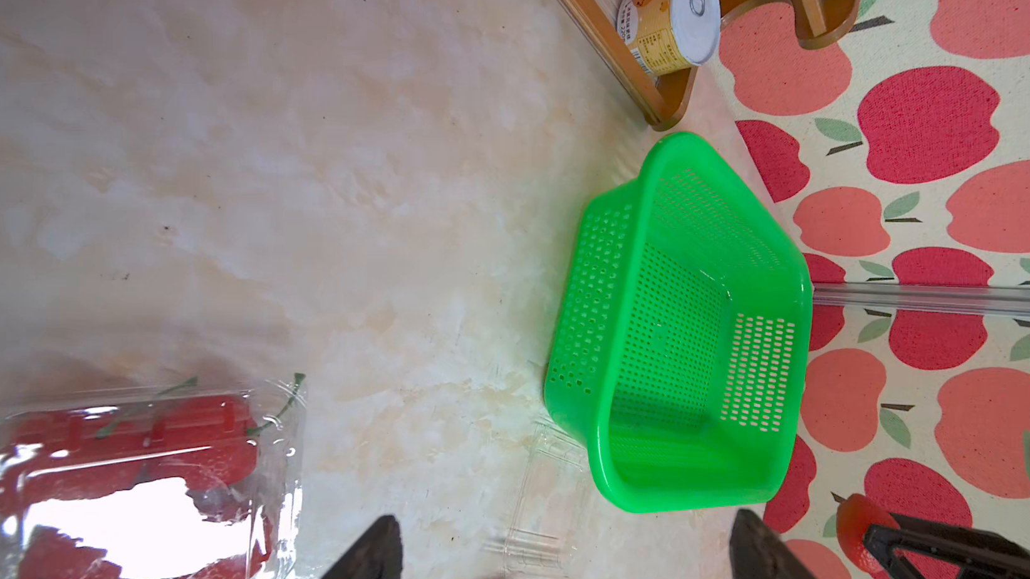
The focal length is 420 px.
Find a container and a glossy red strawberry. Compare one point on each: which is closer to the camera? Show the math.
Container: pixel (682, 334), depth ≈ 49.7 cm
Glossy red strawberry: pixel (858, 514), depth ≈ 28.8 cm
Compare the depths: 28.8 < 49.7
Closer: glossy red strawberry
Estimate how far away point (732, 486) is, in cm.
40.3
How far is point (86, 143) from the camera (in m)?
0.18
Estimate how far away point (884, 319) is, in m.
0.80
